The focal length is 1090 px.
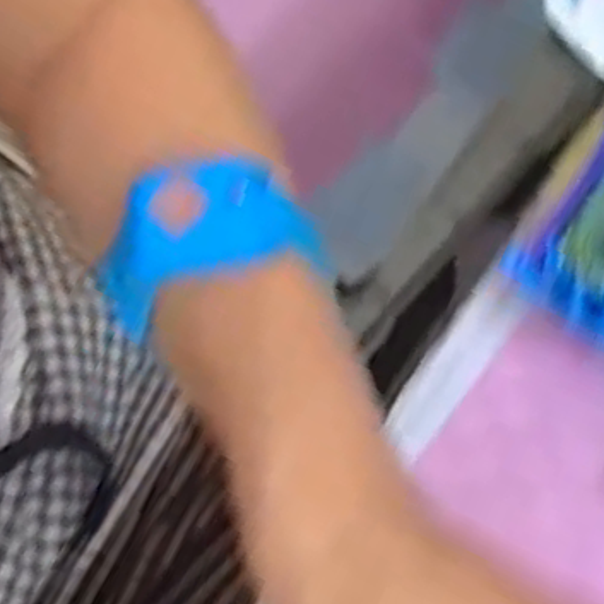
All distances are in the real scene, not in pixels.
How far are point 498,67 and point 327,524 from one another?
2.425 ft

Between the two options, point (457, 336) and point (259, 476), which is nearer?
point (259, 476)

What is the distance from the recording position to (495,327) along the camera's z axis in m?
0.352

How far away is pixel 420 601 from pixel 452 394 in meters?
0.136

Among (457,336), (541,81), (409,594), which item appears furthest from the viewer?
(541,81)

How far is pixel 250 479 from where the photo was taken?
244 millimetres

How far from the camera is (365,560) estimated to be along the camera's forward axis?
23.4 cm

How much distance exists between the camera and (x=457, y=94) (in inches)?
36.67

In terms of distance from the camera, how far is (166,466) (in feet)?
1.636

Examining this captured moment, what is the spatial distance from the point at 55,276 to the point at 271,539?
26.6 cm

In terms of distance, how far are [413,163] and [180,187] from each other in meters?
0.686

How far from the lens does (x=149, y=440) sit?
500 mm

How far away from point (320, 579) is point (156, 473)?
274 mm

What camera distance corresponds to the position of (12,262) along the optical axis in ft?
1.556

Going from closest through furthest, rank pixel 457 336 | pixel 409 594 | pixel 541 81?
pixel 409 594, pixel 457 336, pixel 541 81

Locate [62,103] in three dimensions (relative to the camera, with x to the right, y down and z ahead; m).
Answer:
(-0.071, -0.059, 0.323)

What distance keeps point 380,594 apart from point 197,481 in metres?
0.274

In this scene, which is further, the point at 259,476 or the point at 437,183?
the point at 437,183

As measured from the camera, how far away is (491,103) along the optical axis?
3.020ft

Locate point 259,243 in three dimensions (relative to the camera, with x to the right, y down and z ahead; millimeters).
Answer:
(-11, -15, 283)

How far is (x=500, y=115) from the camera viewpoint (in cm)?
91.5

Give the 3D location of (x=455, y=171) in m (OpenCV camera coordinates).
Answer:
(0.132, -0.112, 0.932)
